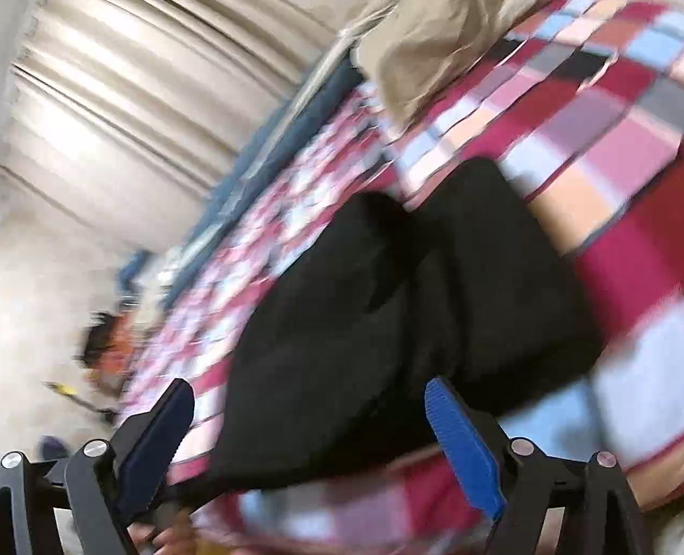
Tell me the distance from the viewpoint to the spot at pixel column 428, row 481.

It's 0.168 meters away.

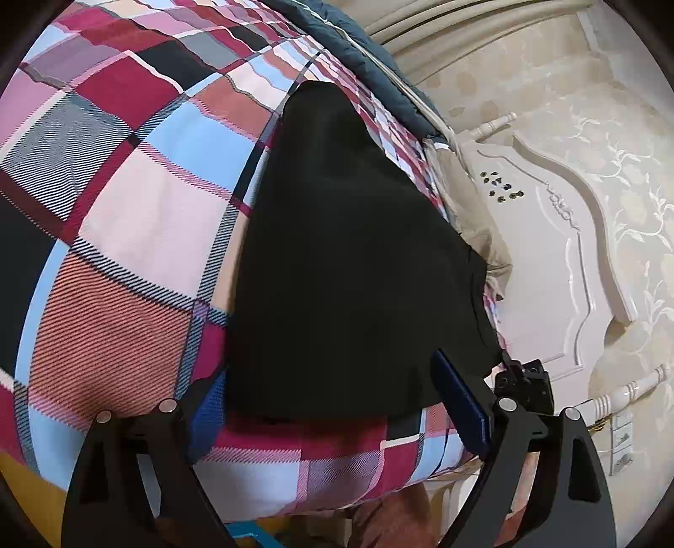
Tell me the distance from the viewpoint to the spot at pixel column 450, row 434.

It's 0.234 meters away.

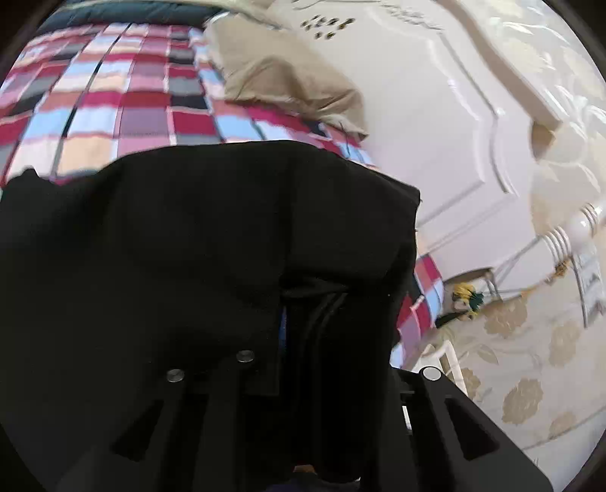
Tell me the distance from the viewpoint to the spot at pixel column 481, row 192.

It's 0.382 meters away.

